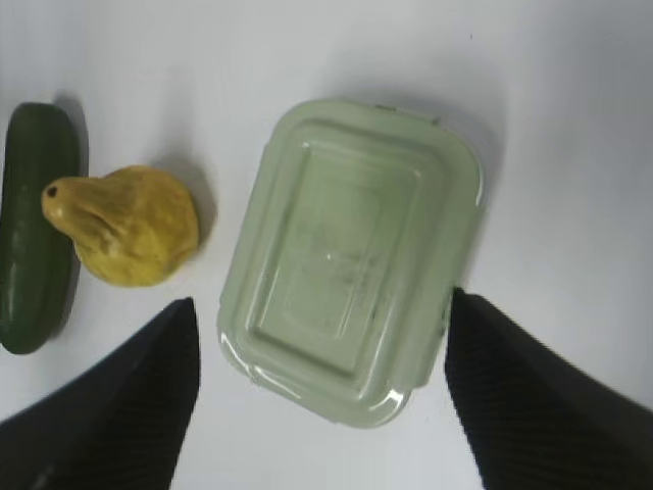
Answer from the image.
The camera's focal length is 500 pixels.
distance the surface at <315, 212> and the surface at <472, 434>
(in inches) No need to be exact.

~5 in.

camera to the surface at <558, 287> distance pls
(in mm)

~239 mm.

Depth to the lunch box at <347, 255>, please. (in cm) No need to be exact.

~22 cm.

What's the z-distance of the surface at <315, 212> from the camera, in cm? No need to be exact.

~22 cm.

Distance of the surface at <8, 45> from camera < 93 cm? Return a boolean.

True

